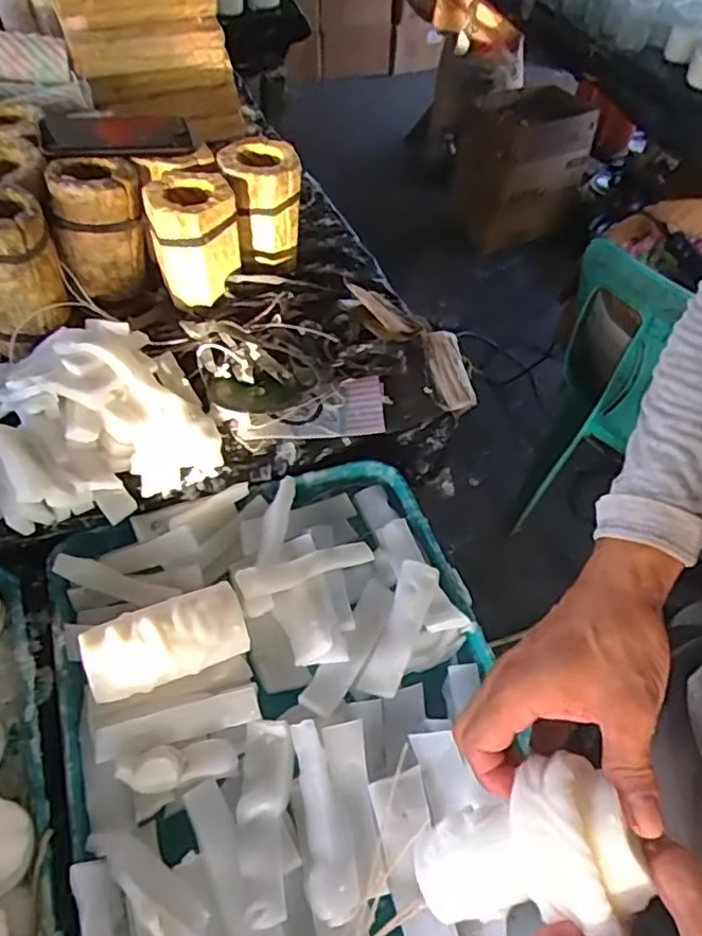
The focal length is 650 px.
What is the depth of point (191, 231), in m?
0.662
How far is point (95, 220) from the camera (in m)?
0.672
